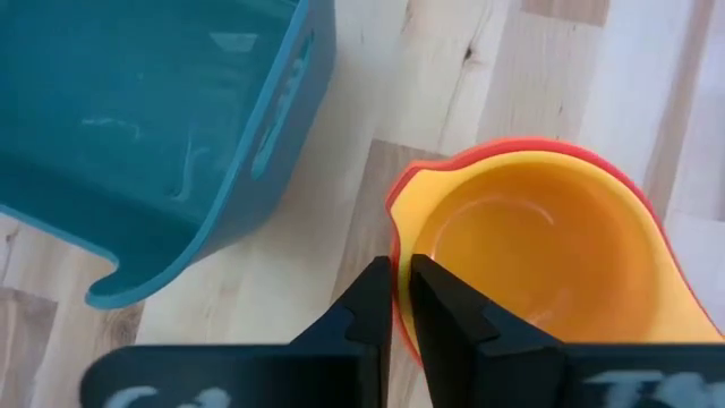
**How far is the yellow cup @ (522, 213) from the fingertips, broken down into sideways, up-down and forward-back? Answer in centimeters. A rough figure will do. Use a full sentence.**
The move that takes the tool tip to the yellow cup, in its own frame, is 4 centimetres right, 1 centimetre up and 2 centimetres forward.

